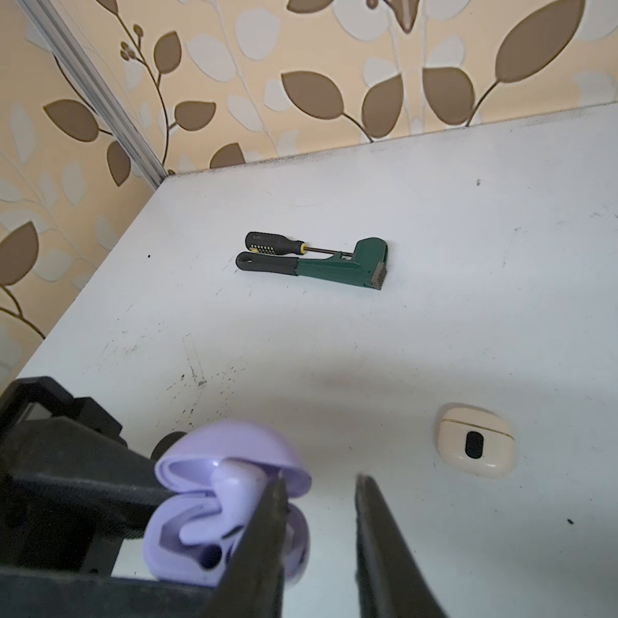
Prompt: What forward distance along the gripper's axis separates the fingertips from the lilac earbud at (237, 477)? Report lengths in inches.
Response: 0.3 inches.

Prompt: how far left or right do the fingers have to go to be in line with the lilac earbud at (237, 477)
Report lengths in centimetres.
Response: 2.4 centimetres left.

